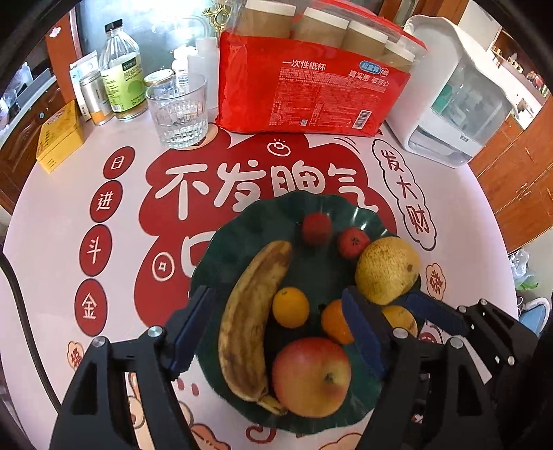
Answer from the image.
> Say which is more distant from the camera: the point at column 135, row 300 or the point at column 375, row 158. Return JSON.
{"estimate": "point at column 375, row 158"}
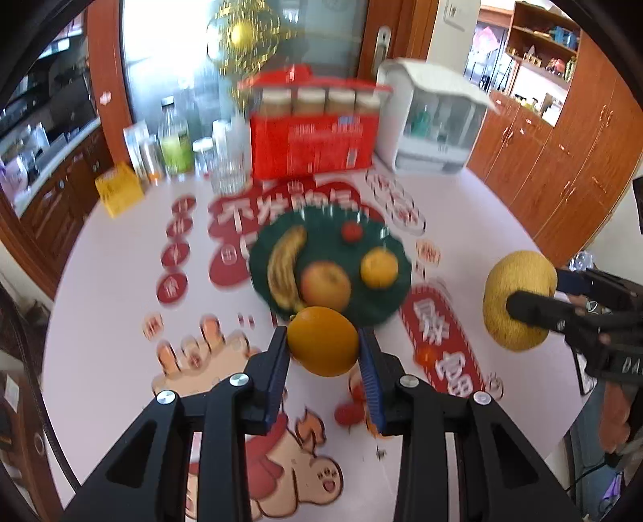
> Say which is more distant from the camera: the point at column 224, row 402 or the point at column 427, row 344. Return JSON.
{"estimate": "point at column 427, row 344"}
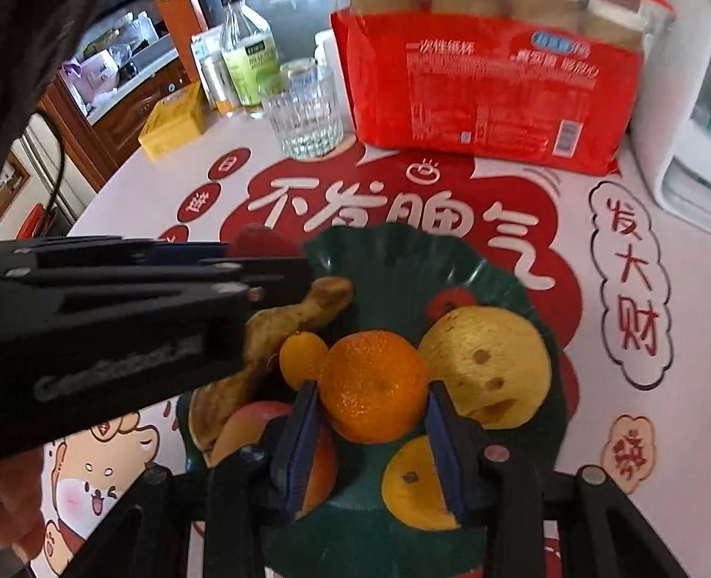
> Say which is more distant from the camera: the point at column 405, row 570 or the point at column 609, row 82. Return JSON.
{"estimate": "point at column 609, row 82"}
